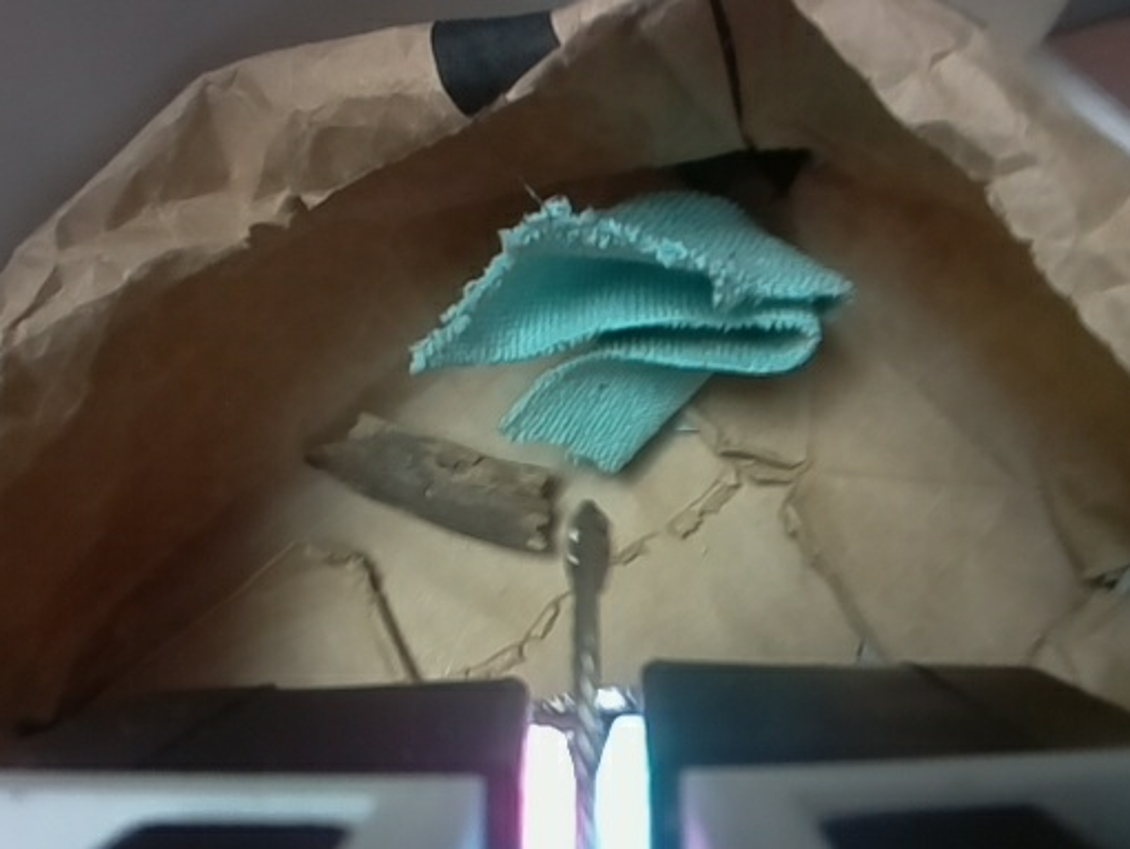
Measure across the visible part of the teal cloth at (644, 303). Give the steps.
Physical span ≈ 6.9 cm
Opposite edges: (550, 441), (717, 198)
Span in pixels = √((717 - 550)² + (441 - 198)²) = 295 px
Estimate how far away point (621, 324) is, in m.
0.156
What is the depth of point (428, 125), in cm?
12.4
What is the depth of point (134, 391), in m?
0.159
